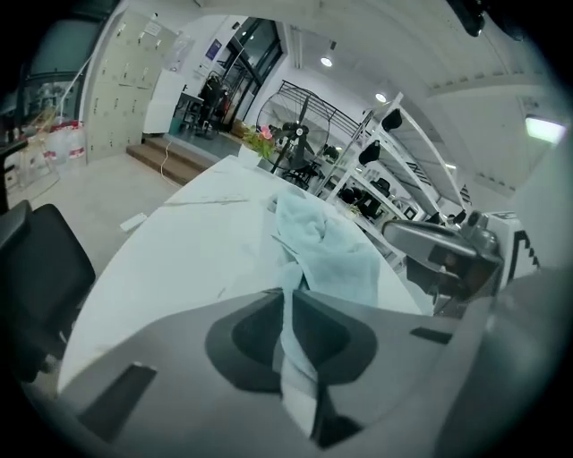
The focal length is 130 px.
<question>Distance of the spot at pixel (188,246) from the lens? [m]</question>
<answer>Maybe 0.131 m.</answer>
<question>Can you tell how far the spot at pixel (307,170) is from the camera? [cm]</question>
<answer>Depth: 258.4 cm.</answer>
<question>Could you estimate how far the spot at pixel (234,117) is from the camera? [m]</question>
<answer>Its depth is about 4.088 m.</answer>
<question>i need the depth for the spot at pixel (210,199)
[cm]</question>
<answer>Looks like 21.7 cm.</answer>
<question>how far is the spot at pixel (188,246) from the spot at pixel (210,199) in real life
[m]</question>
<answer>I get 0.113 m.</answer>
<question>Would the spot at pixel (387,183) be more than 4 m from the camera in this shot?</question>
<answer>no</answer>
